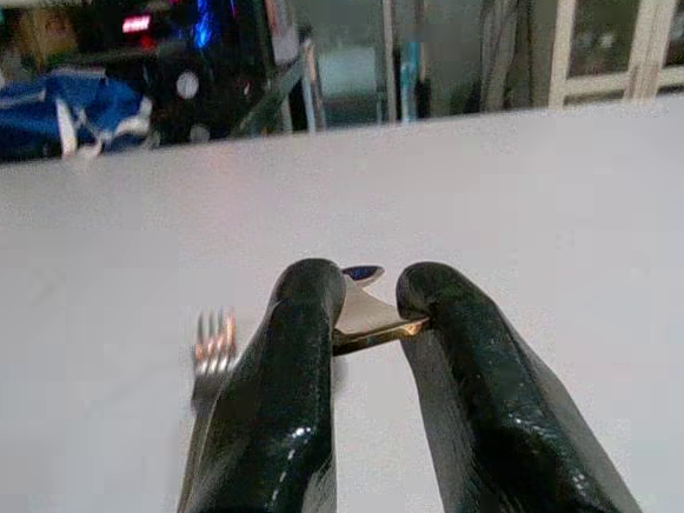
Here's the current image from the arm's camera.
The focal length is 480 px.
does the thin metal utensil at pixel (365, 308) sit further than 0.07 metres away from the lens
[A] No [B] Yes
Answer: B
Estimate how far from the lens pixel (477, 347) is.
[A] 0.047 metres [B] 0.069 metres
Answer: B
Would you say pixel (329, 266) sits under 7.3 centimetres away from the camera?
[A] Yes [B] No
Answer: B
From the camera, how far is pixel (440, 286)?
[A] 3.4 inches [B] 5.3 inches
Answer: A
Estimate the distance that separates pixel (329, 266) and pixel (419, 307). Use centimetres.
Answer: 1.9 centimetres
